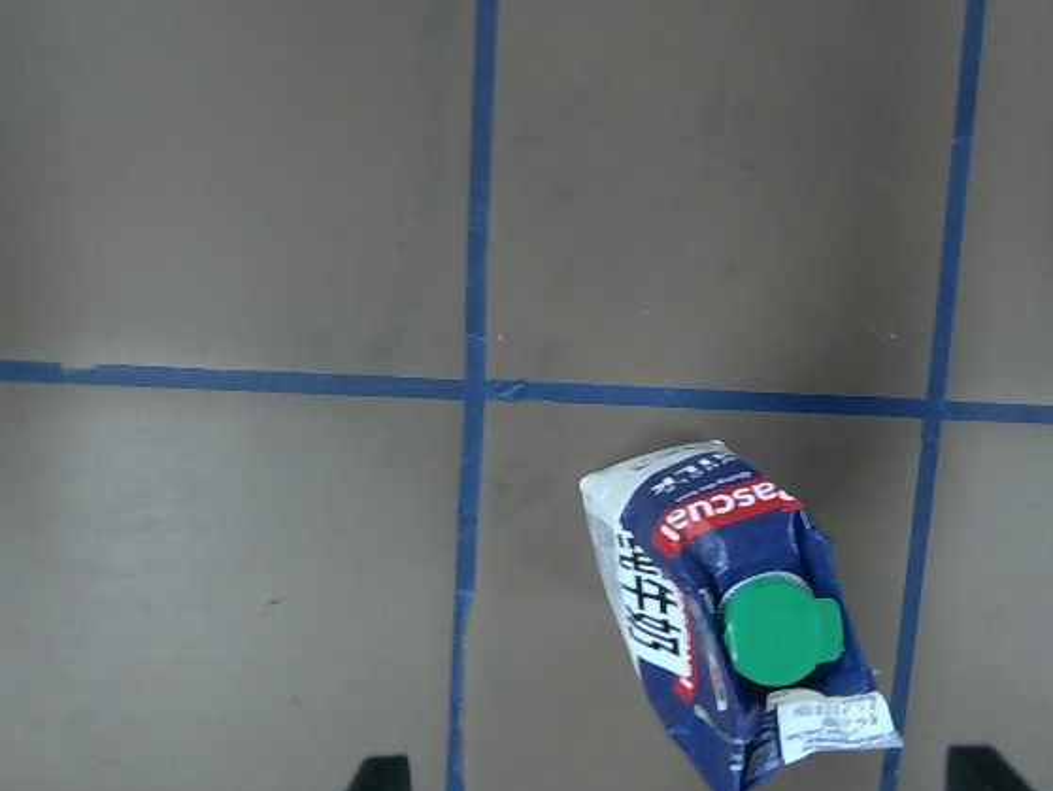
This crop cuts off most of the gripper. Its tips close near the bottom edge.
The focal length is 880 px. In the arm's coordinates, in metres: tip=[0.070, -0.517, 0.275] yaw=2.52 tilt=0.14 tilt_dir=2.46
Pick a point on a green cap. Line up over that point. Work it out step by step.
Green cap: at (782, 631)
Going straight down, the gripper lands at: (561, 512)
Offset right in the image ≈ 0.051 m
Offset up in the image ≈ -0.004 m
Image right, in the arm's axes = (cos(yaw), sin(yaw)) = (cos(2.52), sin(2.52)) = (-0.813, 0.582)
Image up, in the arm's axes = (-sin(yaw), cos(yaw)) = (-0.582, -0.813)
Move = offset right · image right + offset up · image up = 0.051 · (-0.813, 0.582) + (-0.004) · (-0.582, -0.813) = (-0.039, 0.033) m
New position = tip + move = (0.070, -0.517) + (-0.039, 0.033) = (0.031, -0.484) m
Length of the move = √((-0.039)² + 0.033²) = 0.051 m
Already lined up (within 0.02 m)? 0.051 ≥ 0.02, so no
